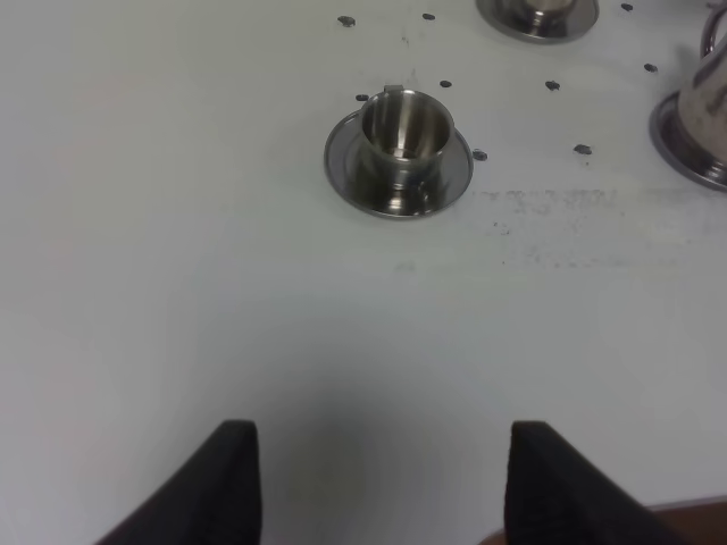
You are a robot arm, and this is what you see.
Given 40 cm, is the spot at pixel x=161, y=327 nearer the camera than that?
[A] Yes
[B] No
=> A
Give me the depth of the spot at pixel x=343, y=151.
[A] 191.6 cm
[B] 40.8 cm
[C] 415.0 cm
[D] 88.4 cm
=> B
Can you tell me which is farther away, the spot at pixel x=703, y=513 or the spot at pixel x=304, y=41?
[A] the spot at pixel x=304, y=41
[B] the spot at pixel x=703, y=513
=> A
So how far is the spot at pixel x=268, y=111 from the spot at pixel x=304, y=41?
[A] 7.7 cm
[B] 3.8 cm
=> A
Depth ordering question: the spot at pixel x=134, y=332 in front of the spot at pixel x=293, y=152 relative to the camera?
[A] No
[B] Yes
=> B
